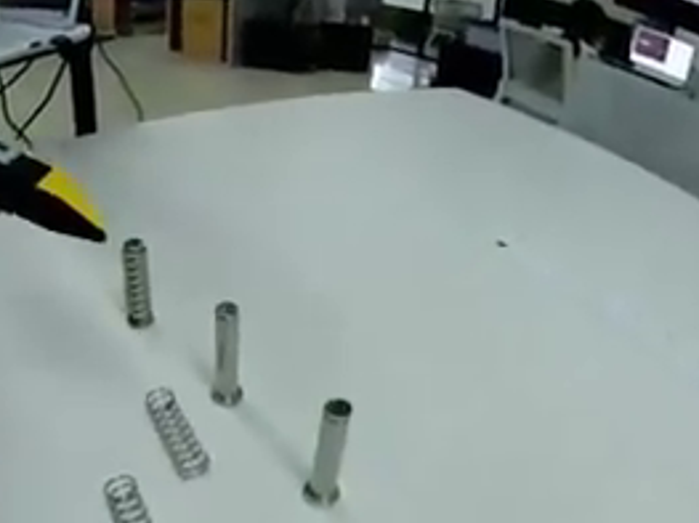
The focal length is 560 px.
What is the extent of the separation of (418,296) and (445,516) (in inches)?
7.64

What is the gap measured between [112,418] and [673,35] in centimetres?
354.4

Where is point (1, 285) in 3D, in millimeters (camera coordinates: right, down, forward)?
(-255, 8, 361)

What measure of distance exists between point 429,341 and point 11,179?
27.2cm

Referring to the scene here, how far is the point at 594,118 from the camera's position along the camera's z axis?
1.095 meters

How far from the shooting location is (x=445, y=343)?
1.208 feet

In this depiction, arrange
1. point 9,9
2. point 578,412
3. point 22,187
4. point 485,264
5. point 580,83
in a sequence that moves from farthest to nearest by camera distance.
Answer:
point 580,83 > point 9,9 > point 485,264 > point 578,412 > point 22,187

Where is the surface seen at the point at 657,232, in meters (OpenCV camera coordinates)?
(0.403, -0.058, 0.660)

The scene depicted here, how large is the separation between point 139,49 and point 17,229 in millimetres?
5830

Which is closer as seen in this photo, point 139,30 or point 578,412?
point 578,412

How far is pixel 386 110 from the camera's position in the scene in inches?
35.62

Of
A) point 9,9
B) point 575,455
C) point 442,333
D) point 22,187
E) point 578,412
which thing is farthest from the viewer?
point 9,9

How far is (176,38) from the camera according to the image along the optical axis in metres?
4.988

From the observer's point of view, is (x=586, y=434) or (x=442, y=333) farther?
(x=442, y=333)

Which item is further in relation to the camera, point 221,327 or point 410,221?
point 410,221

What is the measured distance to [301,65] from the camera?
4834mm

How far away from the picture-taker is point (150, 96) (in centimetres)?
371.9

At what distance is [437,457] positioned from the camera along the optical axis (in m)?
0.279

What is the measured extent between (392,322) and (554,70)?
245.4 centimetres

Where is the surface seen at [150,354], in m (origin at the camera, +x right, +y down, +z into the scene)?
(-0.118, 0.054, 0.316)

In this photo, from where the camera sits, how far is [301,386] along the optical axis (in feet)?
1.020

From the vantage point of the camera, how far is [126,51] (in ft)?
17.416

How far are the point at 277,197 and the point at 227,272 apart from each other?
5.77 inches
